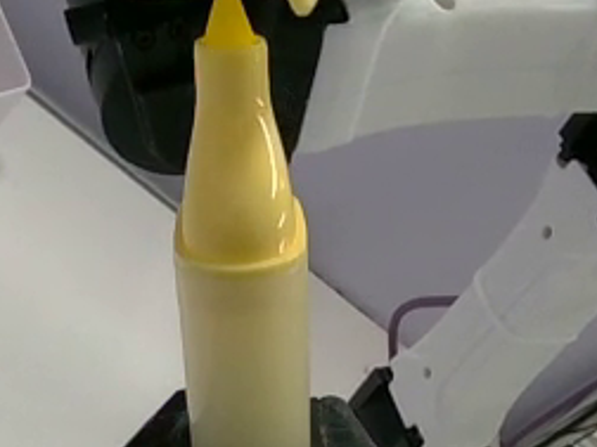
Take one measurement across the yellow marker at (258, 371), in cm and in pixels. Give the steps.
Actual size ≈ 1.4 cm
Opposite edges: (185, 373), (306, 371)
Size in pixels = √((306 - 185)² + (373 - 371)²) = 121 px
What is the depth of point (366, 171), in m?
0.828
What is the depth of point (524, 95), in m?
0.337
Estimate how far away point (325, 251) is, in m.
0.878
